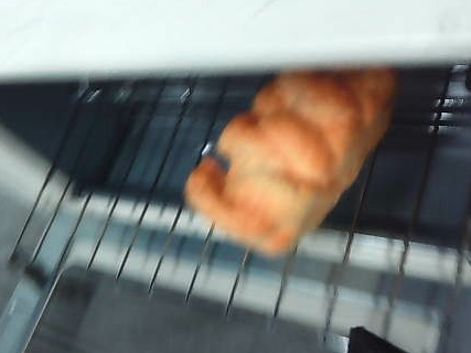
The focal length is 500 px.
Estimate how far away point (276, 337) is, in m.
0.298
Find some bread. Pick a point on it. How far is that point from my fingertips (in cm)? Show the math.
Where the fingertips would meet: at (169, 345), depth ≈ 12.3 cm
Bread: at (295, 150), depth ≈ 19.8 cm
Forward = object depth - fingertip depth = 19.8 - 12.3 = 7.5 cm
Right of the fingertips ≈ 5.0 cm
Down from the fingertips ≈ -6.0 cm
Total distance = √(forward² + right² + down²) = √(7.5² + 5.0² + (-6.0)²) = 10.8 cm
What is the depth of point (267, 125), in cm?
20.4
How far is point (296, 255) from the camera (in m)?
0.285
